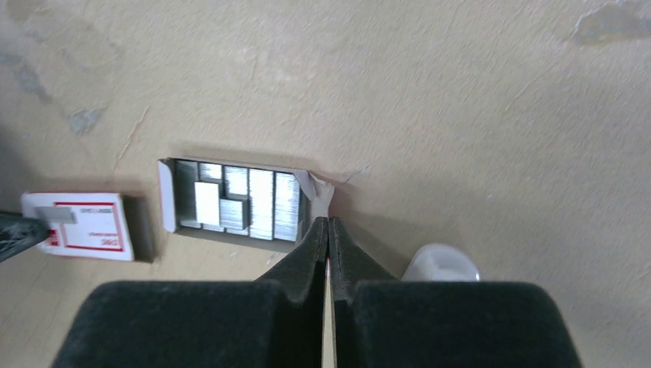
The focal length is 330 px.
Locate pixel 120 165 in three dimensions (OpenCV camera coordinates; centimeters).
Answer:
(-11.5, -1.3, 18.0)

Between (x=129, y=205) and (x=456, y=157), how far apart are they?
0.174 m

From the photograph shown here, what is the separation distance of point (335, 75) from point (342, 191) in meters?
0.052

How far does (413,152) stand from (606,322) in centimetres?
11.4

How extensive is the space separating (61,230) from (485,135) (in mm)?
222

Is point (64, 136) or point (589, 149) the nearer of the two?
point (589, 149)

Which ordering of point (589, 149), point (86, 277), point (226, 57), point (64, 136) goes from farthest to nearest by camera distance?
1. point (86, 277)
2. point (64, 136)
3. point (226, 57)
4. point (589, 149)

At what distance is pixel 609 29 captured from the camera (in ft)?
0.395

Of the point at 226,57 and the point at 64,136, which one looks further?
the point at 64,136

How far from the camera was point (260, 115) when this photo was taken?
0.156m

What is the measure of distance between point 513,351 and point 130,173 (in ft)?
0.647

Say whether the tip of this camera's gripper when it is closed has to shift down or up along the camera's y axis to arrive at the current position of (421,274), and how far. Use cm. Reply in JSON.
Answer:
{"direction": "down", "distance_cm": 2.3}

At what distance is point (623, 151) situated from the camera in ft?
0.422

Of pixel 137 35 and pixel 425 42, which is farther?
pixel 137 35

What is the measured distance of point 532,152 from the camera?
0.445ft

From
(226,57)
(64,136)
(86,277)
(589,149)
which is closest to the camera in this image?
(589,149)

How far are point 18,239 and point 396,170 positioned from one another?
19.5 centimetres

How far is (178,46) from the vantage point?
0.156 metres

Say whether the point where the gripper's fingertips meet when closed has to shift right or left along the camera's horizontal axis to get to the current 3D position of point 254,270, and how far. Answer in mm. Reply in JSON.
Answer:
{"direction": "left", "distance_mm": 40}

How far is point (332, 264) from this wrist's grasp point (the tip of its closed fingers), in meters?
0.056

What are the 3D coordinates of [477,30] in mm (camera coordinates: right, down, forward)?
(57, -62, 129)

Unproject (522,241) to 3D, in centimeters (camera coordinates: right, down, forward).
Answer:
(8.3, 2.3, 14.5)

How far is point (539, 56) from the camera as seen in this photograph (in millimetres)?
127

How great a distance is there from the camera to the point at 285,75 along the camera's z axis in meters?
0.149

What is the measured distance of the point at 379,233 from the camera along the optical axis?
158 mm

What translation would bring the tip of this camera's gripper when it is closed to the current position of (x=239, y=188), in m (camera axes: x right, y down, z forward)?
(-0.042, -0.015, 0.009)

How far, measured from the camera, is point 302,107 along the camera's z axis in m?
0.151
